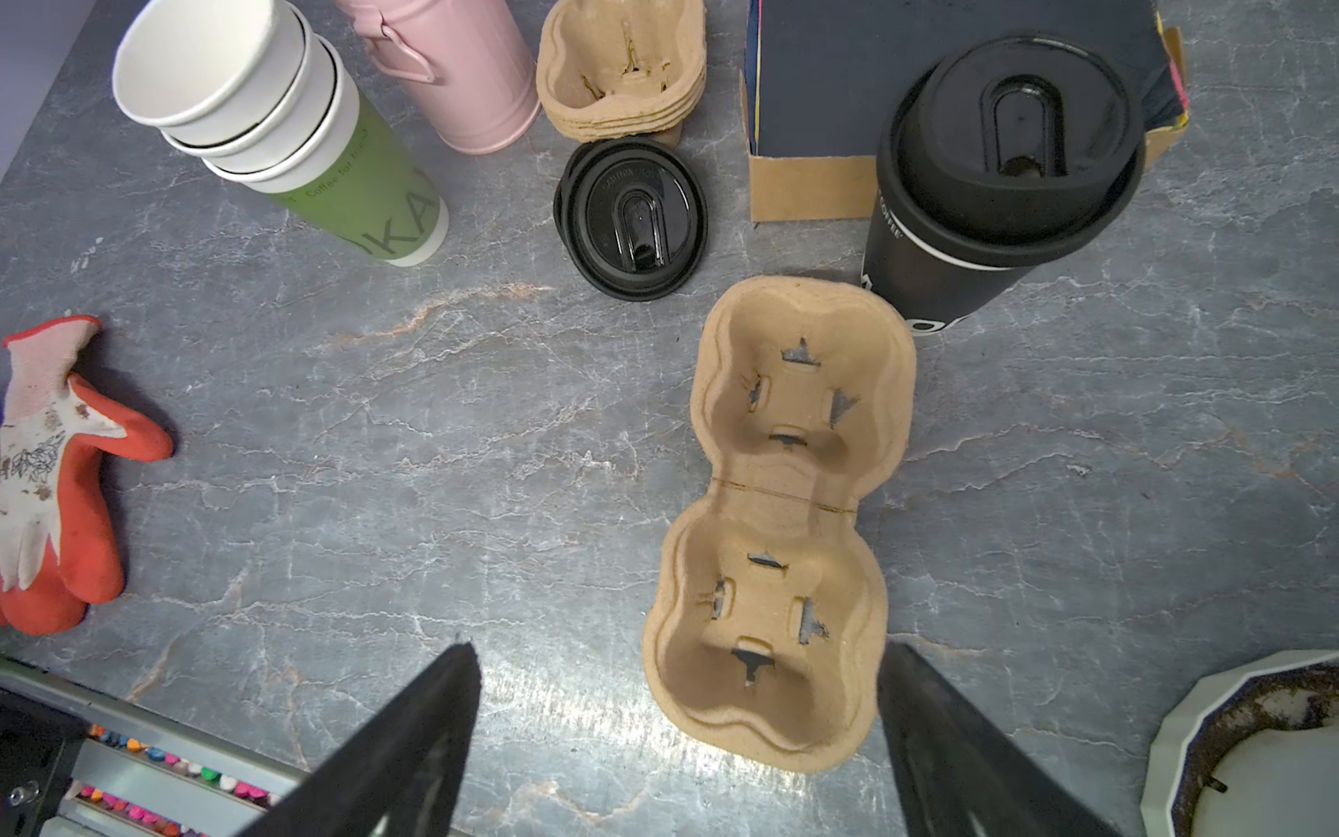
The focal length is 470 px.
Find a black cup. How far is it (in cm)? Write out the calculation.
Pixel: (1011, 146)
Opposite edges: (929, 72), (1044, 263)
Apparent span = √((1044 - 929)² + (263 - 72)²) = 223 px
Actual span ≈ 7.8 cm
Distance from the camera = focal length · actual span / apparent span = 470 · 7.8 / 223 = 16.4 cm
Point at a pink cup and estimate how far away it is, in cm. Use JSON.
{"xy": [453, 50], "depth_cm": 28.7}
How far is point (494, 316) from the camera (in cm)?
32.6
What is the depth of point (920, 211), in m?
0.178
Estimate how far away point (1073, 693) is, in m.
0.226
